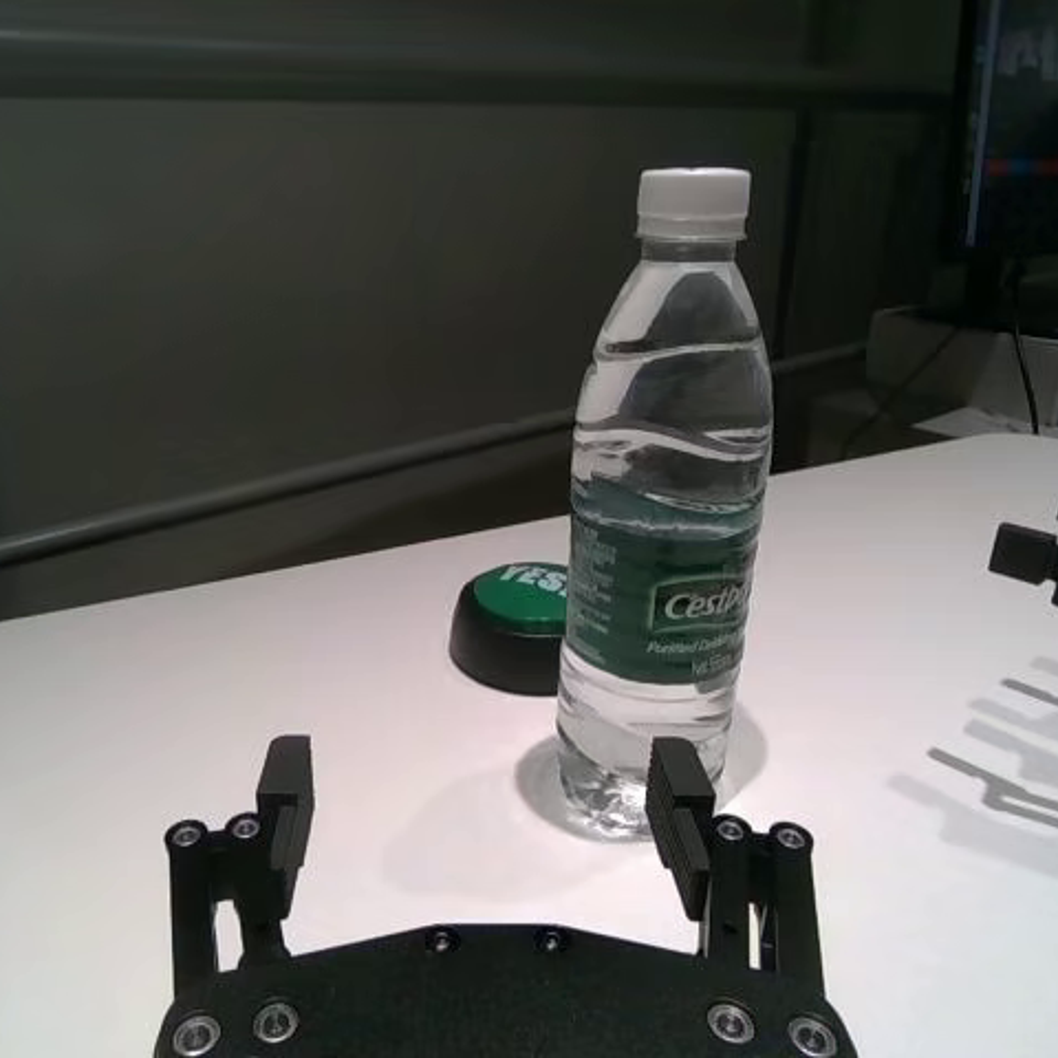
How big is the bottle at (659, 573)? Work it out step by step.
Physical span ≈ 23.4 cm
Endpoints: (636, 832), (696, 170)
Apparent span = √((696 - 636)² + (832 - 170)²) = 665 px
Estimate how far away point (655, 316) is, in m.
0.27
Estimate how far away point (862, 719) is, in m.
0.39
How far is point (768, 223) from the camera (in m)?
1.26
